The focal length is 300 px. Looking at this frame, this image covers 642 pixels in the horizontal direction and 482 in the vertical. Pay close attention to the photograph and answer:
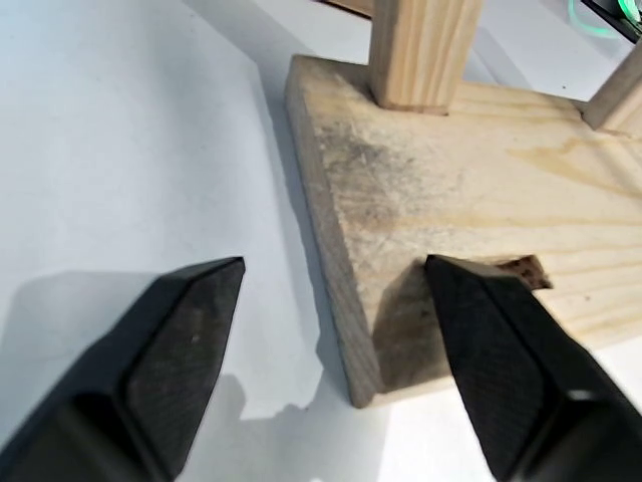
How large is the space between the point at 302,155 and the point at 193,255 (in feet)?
0.22

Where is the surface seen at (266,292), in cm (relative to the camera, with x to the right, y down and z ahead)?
(-2.2, 1.4, 11.6)

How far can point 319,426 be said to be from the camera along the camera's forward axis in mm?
100

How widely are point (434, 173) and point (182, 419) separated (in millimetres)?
124

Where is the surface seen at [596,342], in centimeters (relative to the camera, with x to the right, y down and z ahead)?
(10.1, 3.2, 11.2)

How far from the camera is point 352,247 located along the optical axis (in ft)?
0.34

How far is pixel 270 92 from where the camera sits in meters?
0.17

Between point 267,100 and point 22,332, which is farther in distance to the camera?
point 267,100

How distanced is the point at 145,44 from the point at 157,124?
58 millimetres

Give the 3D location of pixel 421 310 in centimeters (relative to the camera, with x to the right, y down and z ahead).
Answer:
(3.2, 1.8, 10.0)

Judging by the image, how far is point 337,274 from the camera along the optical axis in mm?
111

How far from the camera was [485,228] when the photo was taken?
0.12m

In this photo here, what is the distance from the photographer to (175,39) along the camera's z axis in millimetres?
167

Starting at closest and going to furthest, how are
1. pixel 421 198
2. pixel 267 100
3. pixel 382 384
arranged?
pixel 382 384 < pixel 421 198 < pixel 267 100

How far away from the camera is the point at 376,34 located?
135mm

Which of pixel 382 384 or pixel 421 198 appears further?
pixel 421 198

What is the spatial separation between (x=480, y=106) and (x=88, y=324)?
203 mm

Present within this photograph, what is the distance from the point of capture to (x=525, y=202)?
137 mm

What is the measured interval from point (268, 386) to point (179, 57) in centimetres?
17.1

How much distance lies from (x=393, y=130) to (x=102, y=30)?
159 millimetres

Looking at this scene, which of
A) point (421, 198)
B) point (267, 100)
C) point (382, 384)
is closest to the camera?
point (382, 384)

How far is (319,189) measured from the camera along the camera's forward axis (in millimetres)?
124

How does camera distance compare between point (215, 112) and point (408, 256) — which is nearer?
point (408, 256)
